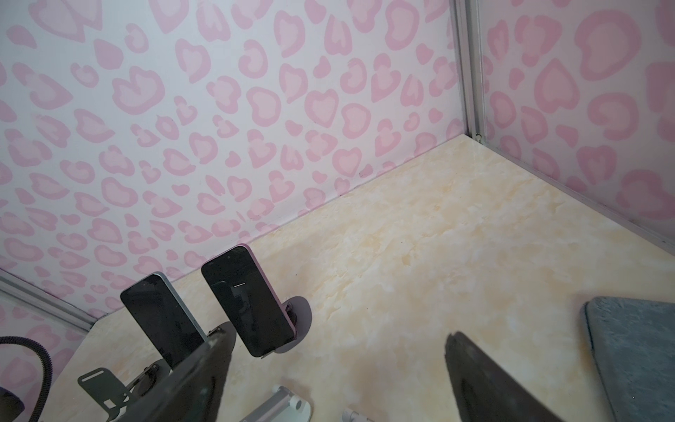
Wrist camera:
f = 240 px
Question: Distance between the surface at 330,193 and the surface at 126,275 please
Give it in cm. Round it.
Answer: 61 cm

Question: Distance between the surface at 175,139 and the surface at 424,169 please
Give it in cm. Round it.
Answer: 53 cm

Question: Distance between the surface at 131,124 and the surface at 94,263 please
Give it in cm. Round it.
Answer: 40 cm

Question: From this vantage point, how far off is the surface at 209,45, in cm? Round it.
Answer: 43 cm

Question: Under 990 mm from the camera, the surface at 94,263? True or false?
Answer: true

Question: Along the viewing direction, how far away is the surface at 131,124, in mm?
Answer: 473 mm

